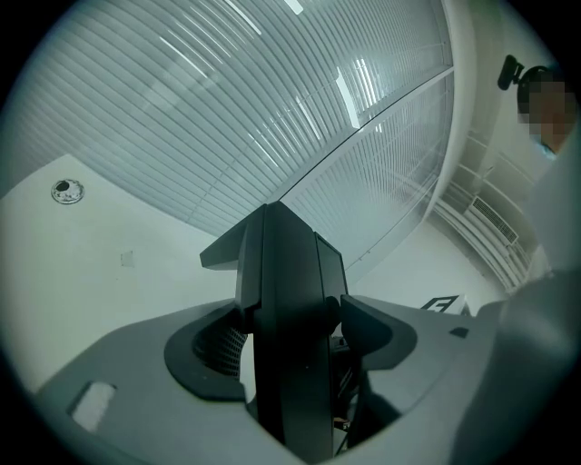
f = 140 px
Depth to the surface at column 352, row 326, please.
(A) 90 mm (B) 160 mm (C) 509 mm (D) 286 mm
A

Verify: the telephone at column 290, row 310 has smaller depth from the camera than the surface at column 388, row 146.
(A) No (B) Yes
B

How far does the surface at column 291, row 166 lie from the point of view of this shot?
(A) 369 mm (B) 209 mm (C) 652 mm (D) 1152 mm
A

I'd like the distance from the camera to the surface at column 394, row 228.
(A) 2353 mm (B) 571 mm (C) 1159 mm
C

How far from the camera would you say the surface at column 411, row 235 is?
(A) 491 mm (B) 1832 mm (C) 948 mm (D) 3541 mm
B

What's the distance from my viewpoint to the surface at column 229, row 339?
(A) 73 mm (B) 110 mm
A

